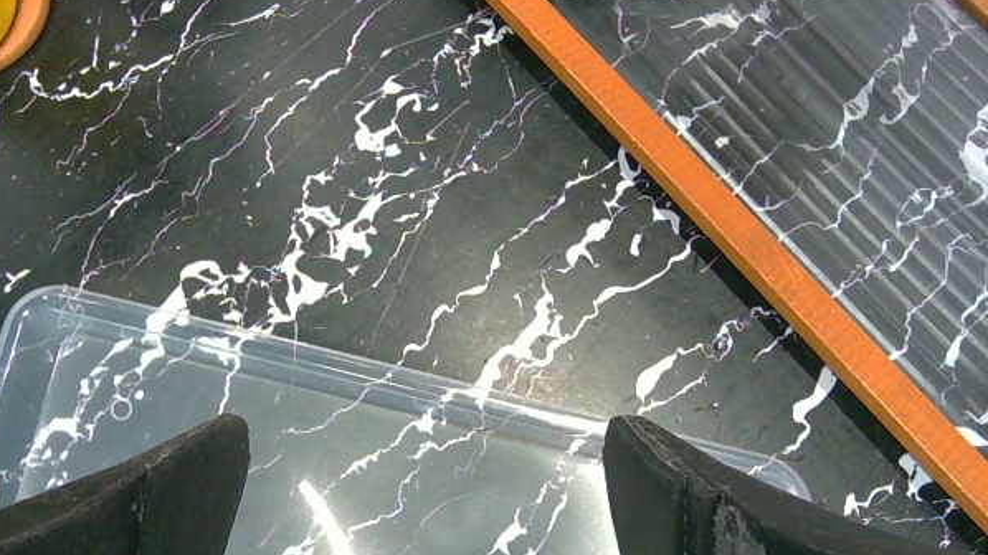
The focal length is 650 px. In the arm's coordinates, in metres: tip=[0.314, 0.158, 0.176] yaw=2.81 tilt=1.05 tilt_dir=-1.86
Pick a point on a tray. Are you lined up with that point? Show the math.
Tray: at (427, 496)
Spot straight below the gripper: (460, 445)
Gap right in the picture ≈ -0.016 m
Gap up in the picture ≈ -0.024 m
Picture right, in the arm's axes = (cos(yaw), sin(yaw)) = (cos(2.81), sin(2.81)) = (-0.946, 0.326)
Picture up, in the arm's axes = (-sin(yaw), cos(yaw)) = (-0.326, -0.946)
Move = gap right × picture right + gap up × picture up = -0.016 × (-0.946, 0.326) + (-0.024) × (-0.326, -0.946) = (0.023, 0.017) m
Goal = tip + move = (0.314, 0.158) + (0.023, 0.017) = (0.337, 0.175) m
Length of the move = √(0.023² + 0.017²) = 0.029 m
Lined up (within 0.02 m)? 0.029 ≥ 0.02, so no
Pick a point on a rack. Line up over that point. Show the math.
Rack: at (724, 228)
Spot straight below the gripper: (460, 445)
Gap right in the picture ≈ 0.119 m
Gap up in the picture ≈ 0.094 m
Picture right, in the arm's axes = (cos(yaw), sin(yaw)) = (cos(2.81), sin(2.81)) = (-0.946, 0.326)
Picture up, in the arm's axes = (-sin(yaw), cos(yaw)) = (-0.326, -0.946)
Move = gap right × picture right + gap up × picture up = 0.119 × (-0.946, 0.326) + 0.094 × (-0.326, -0.946) = (-0.143, -0.050) m
Goal = tip + move = (0.314, 0.158) + (-0.143, -0.050) = (0.171, 0.108) m
Length of the move = √((-0.143)² + (-0.050)²) = 0.151 m
Lined up before moving (within 0.02 m)? 0.151 ≥ 0.02, so no
